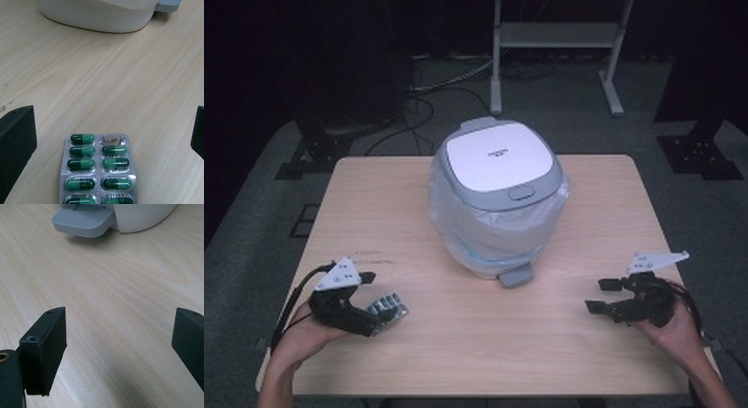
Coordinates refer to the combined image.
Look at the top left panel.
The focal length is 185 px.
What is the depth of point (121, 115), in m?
0.187
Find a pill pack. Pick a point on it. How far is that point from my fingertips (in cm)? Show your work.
Where the fingertips would meet: at (113, 114), depth ≈ 11.4 cm
Pill pack: at (98, 167), depth ≈ 15.1 cm
Forward = object depth - fingertip depth = 15.1 - 11.4 = 3.7 cm
Right of the fingertips ≈ -0.9 cm
Down from the fingertips ≈ 4.7 cm
Total distance = √(forward² + right² + down²) = √(3.7² + (-0.9)² + 4.7²) = 6.0 cm
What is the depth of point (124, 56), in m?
0.235
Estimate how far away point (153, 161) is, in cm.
16.2
